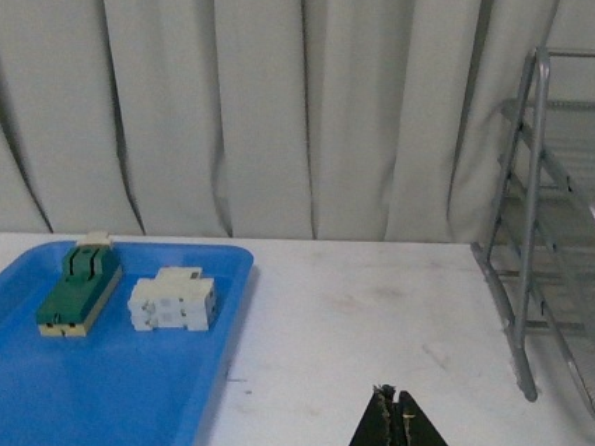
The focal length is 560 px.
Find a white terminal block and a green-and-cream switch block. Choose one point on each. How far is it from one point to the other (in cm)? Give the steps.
White terminal block: pixel (172, 304), depth ≈ 54.2 cm
Green-and-cream switch block: pixel (79, 292), depth ≈ 55.9 cm
Offset across the image ≈ 10.0 cm
Depth offset = 55.9 − 54.2 = 1.7 cm
Total distance = √(offset across the image² + depth offset²) = √(10.0² + 1.7²) = 10.1 cm
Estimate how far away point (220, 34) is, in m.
0.580
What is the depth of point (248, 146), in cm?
65.4
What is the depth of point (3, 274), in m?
0.593
